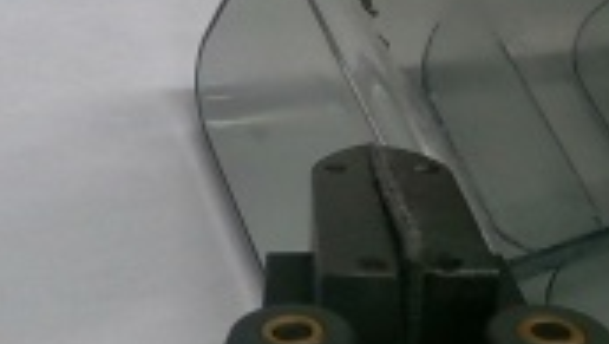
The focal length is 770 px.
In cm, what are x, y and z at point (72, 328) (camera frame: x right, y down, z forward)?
(-3.8, 2.5, 12.3)

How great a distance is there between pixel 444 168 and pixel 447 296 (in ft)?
0.079

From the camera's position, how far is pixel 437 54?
0.187m

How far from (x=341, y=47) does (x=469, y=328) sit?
0.152 ft

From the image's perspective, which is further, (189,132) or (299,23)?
(189,132)

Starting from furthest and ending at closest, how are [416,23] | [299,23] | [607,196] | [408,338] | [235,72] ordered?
[607,196] → [416,23] → [235,72] → [299,23] → [408,338]

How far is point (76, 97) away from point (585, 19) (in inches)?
5.41

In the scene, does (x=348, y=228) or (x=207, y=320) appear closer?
(x=348, y=228)

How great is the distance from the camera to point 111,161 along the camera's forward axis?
142mm

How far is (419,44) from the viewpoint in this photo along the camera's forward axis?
18.0cm

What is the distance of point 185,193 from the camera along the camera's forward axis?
0.145 meters

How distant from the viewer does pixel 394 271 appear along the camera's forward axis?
0.080 m

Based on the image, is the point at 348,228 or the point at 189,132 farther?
the point at 189,132

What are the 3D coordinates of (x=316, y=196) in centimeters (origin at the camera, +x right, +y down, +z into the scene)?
(0.2, 0.3, 9.5)

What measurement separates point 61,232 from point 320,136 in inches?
1.89

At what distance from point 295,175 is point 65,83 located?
0.051m

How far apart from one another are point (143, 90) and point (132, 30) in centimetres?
1.5

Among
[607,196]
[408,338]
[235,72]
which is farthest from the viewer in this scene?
[607,196]

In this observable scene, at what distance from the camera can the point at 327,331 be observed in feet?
0.240

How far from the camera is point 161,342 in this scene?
0.129 m

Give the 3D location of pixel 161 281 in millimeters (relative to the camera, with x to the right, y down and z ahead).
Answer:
(-25, 19, 134)

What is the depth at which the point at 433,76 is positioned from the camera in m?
0.187

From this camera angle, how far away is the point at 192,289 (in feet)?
0.447
